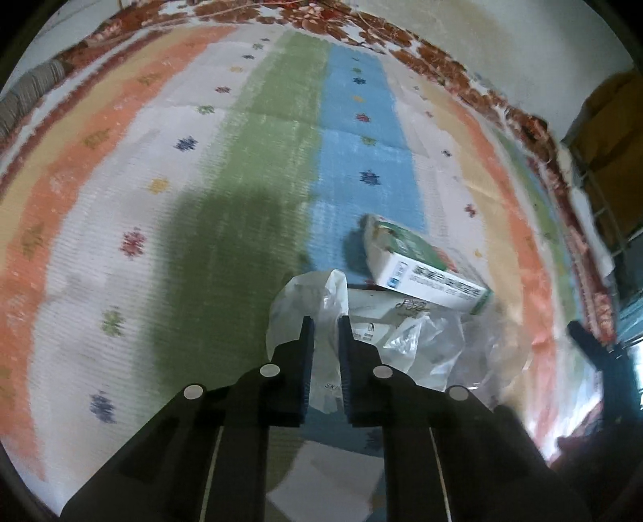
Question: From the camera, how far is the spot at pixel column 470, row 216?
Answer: 27.7 cm

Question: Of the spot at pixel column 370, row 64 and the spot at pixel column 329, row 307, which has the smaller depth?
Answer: the spot at pixel column 329, row 307

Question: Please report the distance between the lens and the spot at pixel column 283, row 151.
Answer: 22.1 cm

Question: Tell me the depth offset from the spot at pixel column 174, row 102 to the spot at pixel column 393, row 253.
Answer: -5.4 cm

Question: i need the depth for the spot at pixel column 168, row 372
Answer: 11.9 cm

